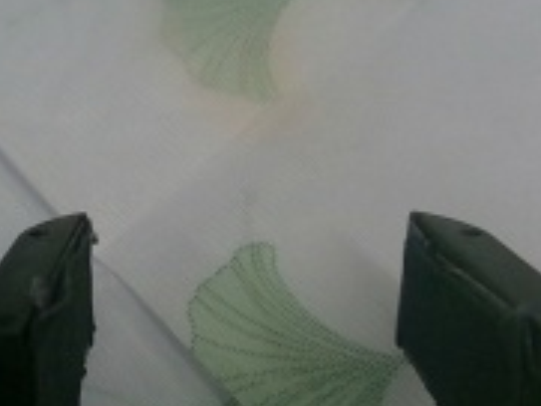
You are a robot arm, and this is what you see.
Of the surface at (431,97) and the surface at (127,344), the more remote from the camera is the surface at (431,97).
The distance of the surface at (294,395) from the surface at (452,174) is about 7 cm.
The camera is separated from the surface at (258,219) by 15 cm.
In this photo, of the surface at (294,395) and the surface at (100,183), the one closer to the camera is the surface at (294,395).
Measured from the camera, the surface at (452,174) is 16 cm away.
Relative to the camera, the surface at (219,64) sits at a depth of 18 cm.
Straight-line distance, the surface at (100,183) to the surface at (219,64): 5 cm.
